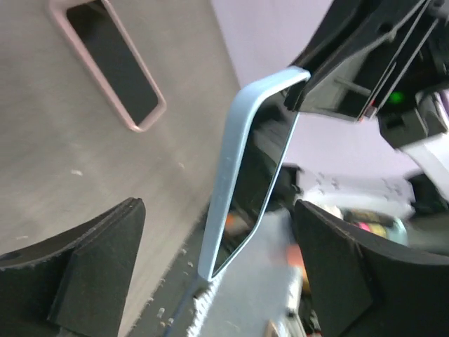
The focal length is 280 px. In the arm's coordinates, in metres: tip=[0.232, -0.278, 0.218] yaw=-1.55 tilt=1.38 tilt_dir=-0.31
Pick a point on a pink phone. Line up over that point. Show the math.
Pink phone: at (89, 24)
Going straight down, the gripper lands at: (219, 203)
Error right in the image ≈ 0.013 m, after correcting for the viewing angle (in raw pixels, the point is left of the landing spot)
Error up in the image ≈ 0.240 m
Image right, in the arm's axes = (cos(yaw), sin(yaw)) = (cos(-1.55), sin(-1.55)) = (0.021, -1.000)
Image up, in the arm's axes = (-sin(yaw), cos(yaw)) = (1.000, 0.021)
Move = error right × image right + error up × image up = 0.013 × (0.021, -1.000) + 0.240 × (1.000, 0.021) = (0.240, -0.008) m
Goal = tip + move = (0.232, -0.278) + (0.240, -0.008) = (0.472, -0.286) m
Length of the move = √(0.240² + (-0.008)²) = 0.240 m
Lined up before moving (within 0.02 m)? 0.240 ≥ 0.02, so no
